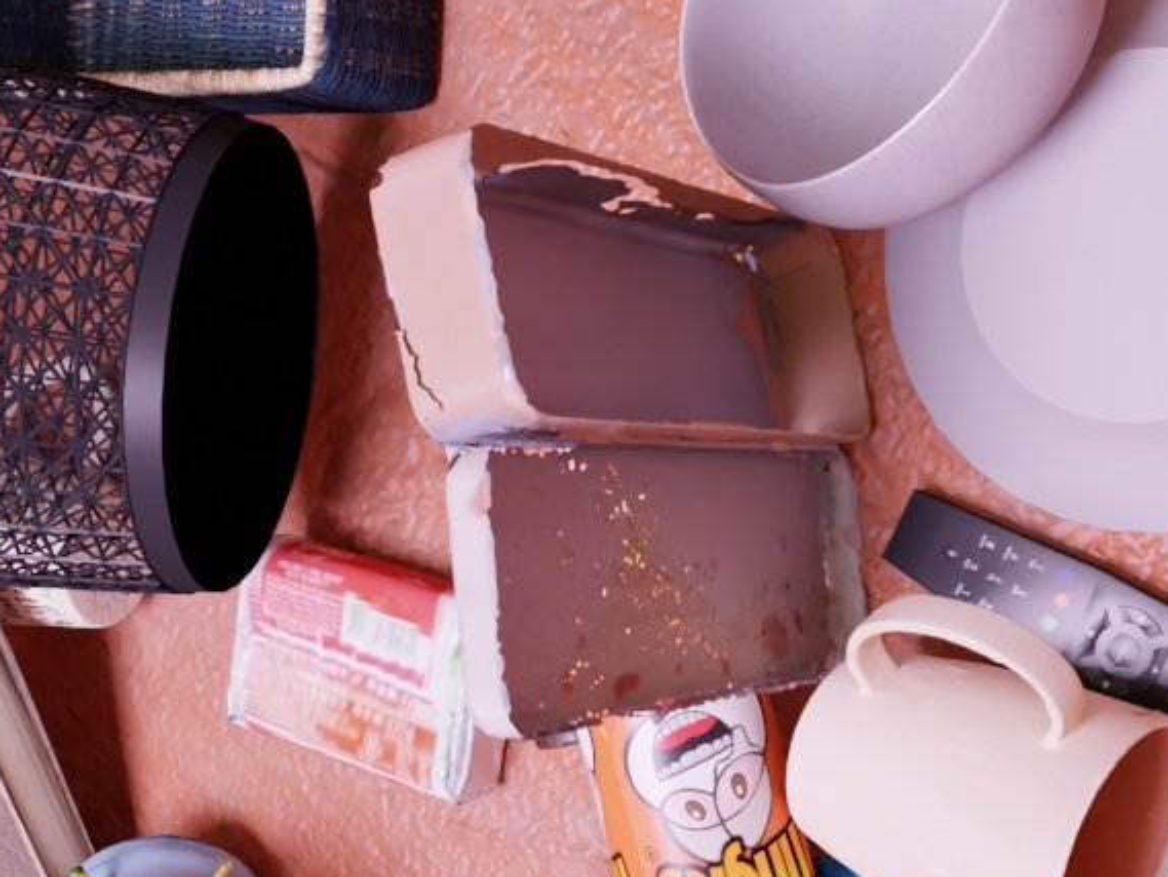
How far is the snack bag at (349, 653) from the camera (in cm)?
70.9
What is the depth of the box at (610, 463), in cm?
53.0
